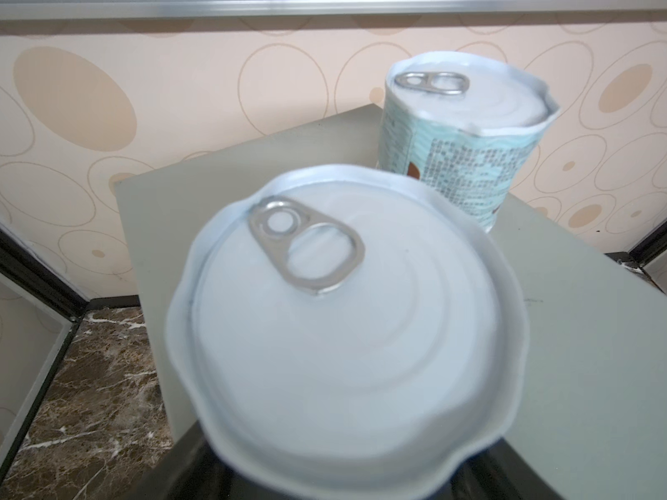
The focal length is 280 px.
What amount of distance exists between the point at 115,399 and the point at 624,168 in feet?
2.930

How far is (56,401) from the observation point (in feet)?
1.399

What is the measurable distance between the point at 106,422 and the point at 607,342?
0.566m

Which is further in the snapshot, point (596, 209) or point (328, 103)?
point (596, 209)

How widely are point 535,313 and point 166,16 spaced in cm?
34.1

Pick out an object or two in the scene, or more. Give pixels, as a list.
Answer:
- can (346, 329)

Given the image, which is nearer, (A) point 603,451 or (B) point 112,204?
(A) point 603,451

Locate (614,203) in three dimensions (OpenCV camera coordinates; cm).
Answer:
(54.0, -8.4, 52.4)

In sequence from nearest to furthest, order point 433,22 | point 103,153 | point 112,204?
point 433,22 < point 103,153 < point 112,204

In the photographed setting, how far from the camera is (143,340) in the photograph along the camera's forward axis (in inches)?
19.05

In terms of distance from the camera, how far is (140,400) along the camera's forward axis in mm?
427

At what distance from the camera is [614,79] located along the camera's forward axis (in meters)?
0.356

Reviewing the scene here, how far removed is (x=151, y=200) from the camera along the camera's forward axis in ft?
0.559

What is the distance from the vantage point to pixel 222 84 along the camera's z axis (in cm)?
31.7

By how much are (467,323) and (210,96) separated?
0.353m

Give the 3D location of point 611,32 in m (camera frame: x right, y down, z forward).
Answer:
(0.322, -0.235, 0.317)

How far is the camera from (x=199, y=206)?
16.8 cm

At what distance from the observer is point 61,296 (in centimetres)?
50.8
